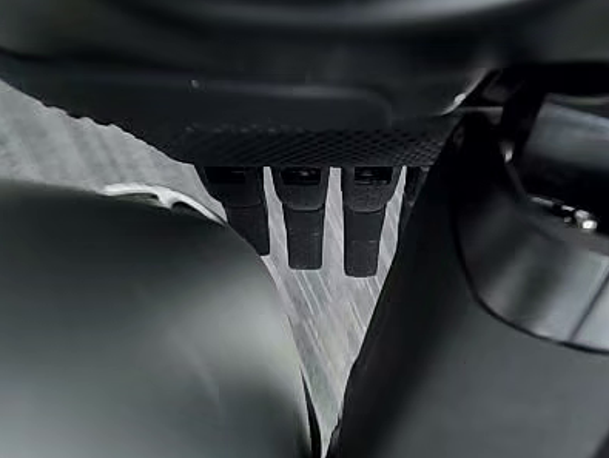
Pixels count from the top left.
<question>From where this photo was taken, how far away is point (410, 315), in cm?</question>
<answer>Approximately 6.9 centimetres.</answer>
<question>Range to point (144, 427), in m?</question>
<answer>0.075 metres or so.</answer>
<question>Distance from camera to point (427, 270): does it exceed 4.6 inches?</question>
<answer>no</answer>
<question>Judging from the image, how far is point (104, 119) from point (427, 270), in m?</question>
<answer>Roughly 0.052 metres.</answer>
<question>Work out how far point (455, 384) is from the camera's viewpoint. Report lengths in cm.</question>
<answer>That's 6.5 centimetres.</answer>
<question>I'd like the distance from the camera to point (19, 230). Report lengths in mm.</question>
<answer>The depth is 83 millimetres.</answer>
